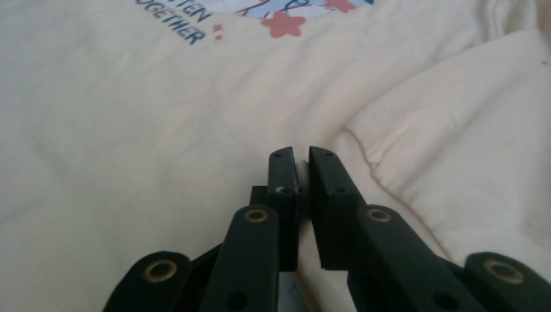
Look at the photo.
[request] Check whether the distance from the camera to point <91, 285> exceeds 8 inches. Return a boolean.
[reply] False
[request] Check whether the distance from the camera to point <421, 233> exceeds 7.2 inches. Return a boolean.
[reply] False
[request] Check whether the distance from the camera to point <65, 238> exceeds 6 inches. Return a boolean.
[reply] False
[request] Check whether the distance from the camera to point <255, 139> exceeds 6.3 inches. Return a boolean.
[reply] False
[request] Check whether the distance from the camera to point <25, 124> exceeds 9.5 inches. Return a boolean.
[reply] False
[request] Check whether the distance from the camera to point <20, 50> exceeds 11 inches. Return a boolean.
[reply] False
